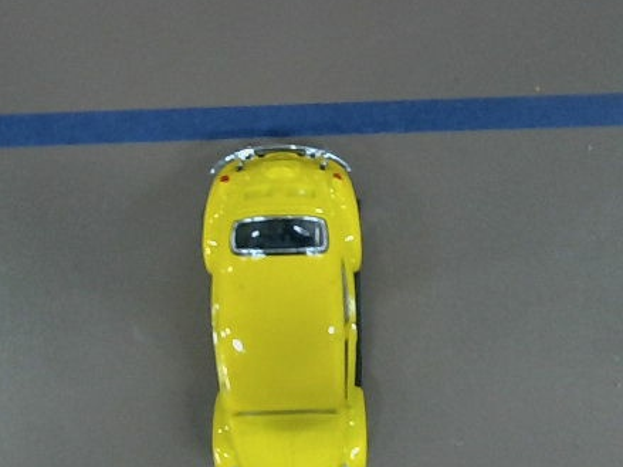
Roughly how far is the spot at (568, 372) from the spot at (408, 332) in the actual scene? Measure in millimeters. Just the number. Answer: 56
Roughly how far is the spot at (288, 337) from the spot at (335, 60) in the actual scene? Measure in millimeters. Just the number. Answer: 86
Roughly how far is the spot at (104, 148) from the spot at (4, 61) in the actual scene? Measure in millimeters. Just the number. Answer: 40
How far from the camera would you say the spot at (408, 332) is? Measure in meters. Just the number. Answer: 0.216
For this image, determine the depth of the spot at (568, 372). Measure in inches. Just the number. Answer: 8.6
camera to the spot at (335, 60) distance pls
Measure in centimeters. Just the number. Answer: 20.2
